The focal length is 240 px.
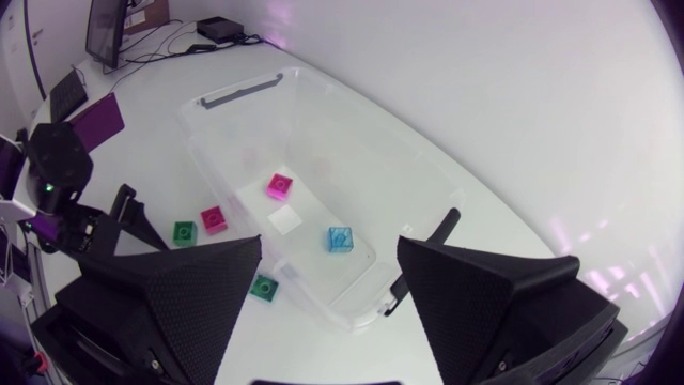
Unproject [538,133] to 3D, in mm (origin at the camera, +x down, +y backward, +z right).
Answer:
(-100, -372, 437)

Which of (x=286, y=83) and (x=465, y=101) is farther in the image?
(x=465, y=101)

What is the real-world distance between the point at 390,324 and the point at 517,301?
308 millimetres

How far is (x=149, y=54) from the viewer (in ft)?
2.099

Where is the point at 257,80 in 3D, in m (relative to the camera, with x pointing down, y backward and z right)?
(-0.128, -0.285, -0.097)

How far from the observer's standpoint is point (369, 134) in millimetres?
280

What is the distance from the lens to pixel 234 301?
0.249 ft

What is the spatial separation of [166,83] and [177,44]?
0.355 metres

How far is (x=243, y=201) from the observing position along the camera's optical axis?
1.207 ft

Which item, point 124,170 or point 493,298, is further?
point 124,170

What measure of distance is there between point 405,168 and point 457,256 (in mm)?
201

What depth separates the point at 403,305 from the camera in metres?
0.309

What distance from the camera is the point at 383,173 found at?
287 mm

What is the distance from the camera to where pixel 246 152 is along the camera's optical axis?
0.344 metres

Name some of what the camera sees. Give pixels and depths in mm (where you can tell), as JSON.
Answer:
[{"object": "light blue brick", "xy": [341, 240], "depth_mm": 334}, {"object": "clear container", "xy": [231, 102]}, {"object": "white label", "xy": [284, 218], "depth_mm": 363}, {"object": "pink brick", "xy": [279, 184], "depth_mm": 379}]

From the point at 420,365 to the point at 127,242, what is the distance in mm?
473

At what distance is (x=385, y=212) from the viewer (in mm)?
308

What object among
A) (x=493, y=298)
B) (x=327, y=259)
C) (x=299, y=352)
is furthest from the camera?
(x=327, y=259)
